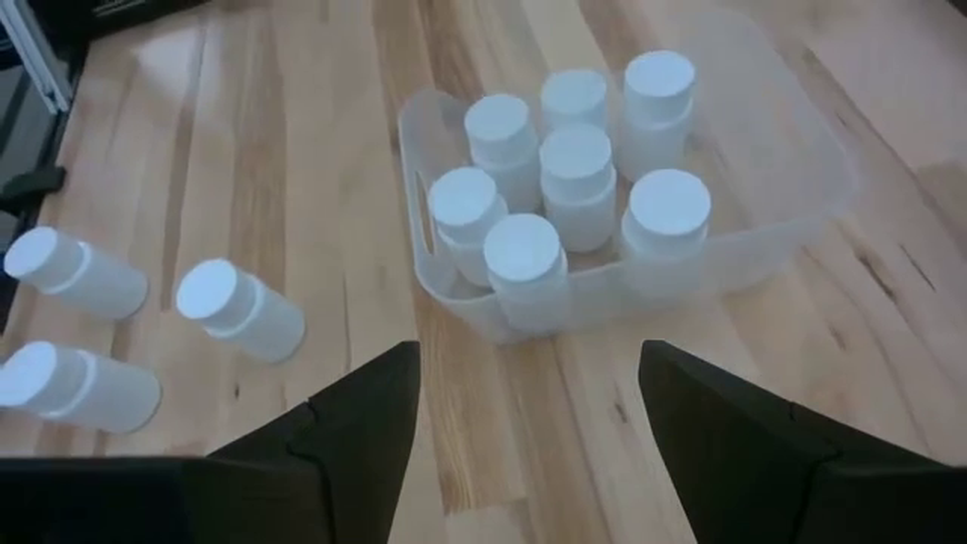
The real-world width of the bottle cap seen at (522,244) is close to 3 centimetres.
Seen from the camera, the bottle cap seen at (522,244) lies at a depth of 23 centimetres.
